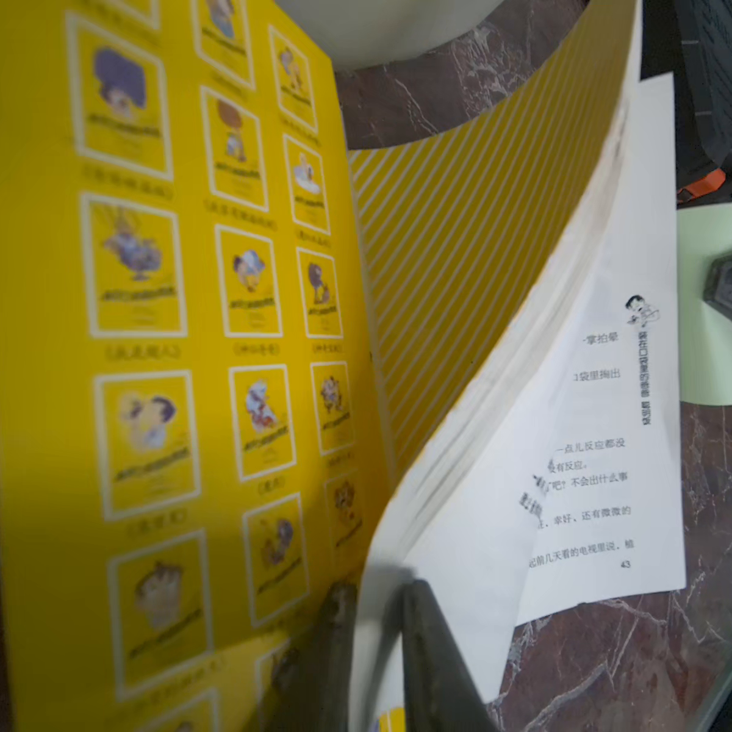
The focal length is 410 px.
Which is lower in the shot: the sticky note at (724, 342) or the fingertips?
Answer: The fingertips.
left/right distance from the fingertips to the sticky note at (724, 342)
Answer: 14.3 centimeters to the right.
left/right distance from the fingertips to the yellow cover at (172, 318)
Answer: 3.6 centimeters to the left.
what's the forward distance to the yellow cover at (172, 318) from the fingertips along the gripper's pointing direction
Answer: 0.5 centimeters.
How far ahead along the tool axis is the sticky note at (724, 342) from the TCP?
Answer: 9.2 centimeters.
